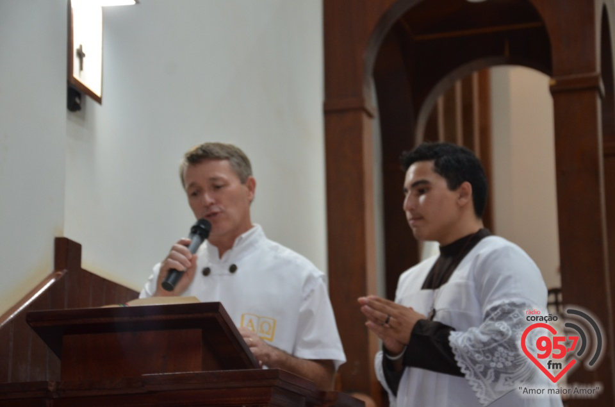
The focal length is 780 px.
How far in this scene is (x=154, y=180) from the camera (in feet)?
12.4

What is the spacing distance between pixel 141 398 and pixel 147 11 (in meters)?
2.34

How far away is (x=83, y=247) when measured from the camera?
123 inches

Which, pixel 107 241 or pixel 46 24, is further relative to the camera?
pixel 107 241

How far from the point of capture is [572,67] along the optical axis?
531 centimetres

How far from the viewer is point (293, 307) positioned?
3121mm

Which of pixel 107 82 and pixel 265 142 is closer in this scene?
pixel 107 82

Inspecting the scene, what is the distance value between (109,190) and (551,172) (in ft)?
33.3

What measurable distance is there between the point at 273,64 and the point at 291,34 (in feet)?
1.25

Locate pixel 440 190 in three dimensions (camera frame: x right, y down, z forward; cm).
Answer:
(59, -6, 346)

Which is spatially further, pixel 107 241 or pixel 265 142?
pixel 265 142

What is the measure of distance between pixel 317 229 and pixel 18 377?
137 inches

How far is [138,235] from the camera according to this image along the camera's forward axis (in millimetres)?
3615

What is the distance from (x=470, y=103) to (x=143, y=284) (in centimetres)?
837

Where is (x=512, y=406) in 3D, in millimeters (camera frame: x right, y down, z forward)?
(797, 786, 3043)

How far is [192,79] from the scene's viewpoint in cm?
412

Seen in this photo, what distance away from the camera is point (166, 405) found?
1895 mm

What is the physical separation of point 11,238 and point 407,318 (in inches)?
61.2

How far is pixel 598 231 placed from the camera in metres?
5.21

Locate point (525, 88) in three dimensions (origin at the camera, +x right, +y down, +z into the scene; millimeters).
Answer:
(3546, -1864, 12742)

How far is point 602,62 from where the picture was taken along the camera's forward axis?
22.7 ft

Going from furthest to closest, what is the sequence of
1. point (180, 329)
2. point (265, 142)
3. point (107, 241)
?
1. point (265, 142)
2. point (107, 241)
3. point (180, 329)

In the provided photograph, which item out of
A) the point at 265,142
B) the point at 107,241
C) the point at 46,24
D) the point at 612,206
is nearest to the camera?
the point at 46,24
